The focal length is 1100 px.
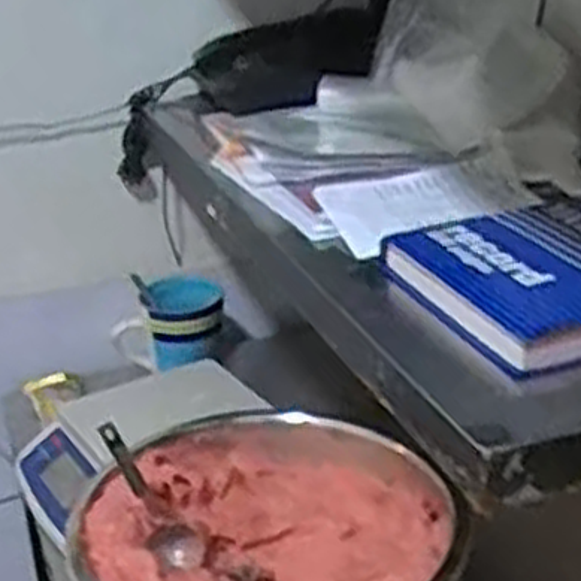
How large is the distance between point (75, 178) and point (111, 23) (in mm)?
271

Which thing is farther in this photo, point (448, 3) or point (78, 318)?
point (78, 318)

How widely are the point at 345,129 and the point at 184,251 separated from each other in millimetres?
309

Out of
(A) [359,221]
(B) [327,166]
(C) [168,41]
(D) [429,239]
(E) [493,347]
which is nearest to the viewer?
(E) [493,347]

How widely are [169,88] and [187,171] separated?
9.2cm

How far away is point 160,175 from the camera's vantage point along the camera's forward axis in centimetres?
120.8

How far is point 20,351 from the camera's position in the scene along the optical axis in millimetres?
1178

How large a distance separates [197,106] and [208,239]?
0.519 ft

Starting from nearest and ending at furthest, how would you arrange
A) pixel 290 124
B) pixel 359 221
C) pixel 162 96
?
pixel 359 221
pixel 290 124
pixel 162 96

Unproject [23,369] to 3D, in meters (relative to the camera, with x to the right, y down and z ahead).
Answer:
(-0.286, 0.085, 1.181)

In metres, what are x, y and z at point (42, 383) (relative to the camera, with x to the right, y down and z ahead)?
(-0.264, 0.099, 1.173)

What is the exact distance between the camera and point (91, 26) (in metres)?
1.39

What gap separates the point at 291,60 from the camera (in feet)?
3.90

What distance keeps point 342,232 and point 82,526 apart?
0.947 ft

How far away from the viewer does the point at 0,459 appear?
1.24 meters

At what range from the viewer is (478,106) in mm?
936

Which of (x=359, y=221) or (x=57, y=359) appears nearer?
(x=359, y=221)

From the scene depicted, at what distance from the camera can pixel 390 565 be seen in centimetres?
77.4

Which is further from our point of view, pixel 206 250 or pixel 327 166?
pixel 206 250

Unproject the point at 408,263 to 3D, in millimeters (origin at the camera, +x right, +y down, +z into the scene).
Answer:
(79, -18, 735)

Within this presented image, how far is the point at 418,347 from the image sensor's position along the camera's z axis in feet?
2.23

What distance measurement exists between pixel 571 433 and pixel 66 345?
0.72 metres

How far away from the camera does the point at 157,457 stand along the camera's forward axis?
0.88m
